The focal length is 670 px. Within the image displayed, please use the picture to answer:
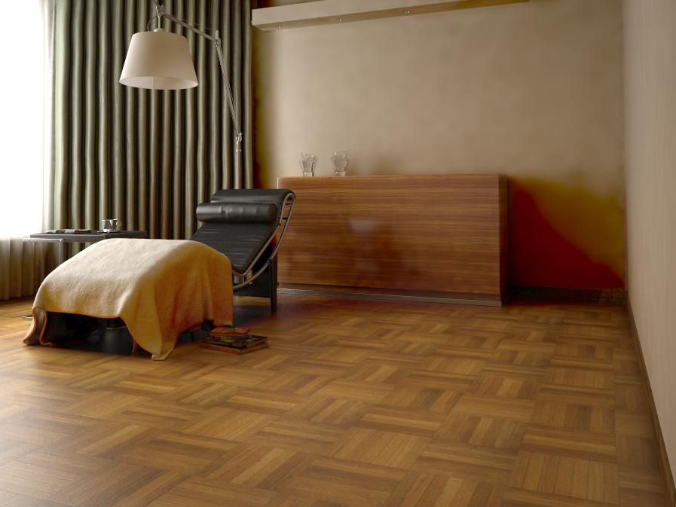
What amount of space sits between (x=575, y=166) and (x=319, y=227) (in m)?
1.89

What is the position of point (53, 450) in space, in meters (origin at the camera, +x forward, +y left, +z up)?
(2.00, 0.83, -0.57)

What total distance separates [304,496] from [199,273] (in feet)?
6.39

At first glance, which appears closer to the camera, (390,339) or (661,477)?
(661,477)

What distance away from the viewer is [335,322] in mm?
3992

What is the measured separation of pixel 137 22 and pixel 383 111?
206 centimetres

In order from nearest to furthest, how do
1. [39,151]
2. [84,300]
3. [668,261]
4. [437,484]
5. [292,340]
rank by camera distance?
[668,261], [437,484], [84,300], [292,340], [39,151]

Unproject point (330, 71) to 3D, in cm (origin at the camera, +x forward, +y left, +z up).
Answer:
(535, 6, 150)

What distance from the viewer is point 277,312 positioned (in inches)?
171

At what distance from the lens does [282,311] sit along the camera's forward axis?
14.3ft

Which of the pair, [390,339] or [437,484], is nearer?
[437,484]

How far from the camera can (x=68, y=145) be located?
194 inches

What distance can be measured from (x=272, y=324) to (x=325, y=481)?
2.16 metres

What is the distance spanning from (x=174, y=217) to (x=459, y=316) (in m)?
2.43

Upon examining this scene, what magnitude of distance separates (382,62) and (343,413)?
11.5 ft

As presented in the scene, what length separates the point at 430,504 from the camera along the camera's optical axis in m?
1.69

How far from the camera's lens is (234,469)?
6.16 ft

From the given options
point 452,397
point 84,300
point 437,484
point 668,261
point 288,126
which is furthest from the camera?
point 288,126

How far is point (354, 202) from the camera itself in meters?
4.89

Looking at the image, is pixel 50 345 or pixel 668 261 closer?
pixel 668 261

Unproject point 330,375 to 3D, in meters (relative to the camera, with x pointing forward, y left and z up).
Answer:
(2.83, 0.03, -0.50)

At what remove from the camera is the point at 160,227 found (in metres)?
5.28

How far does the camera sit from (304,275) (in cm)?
509
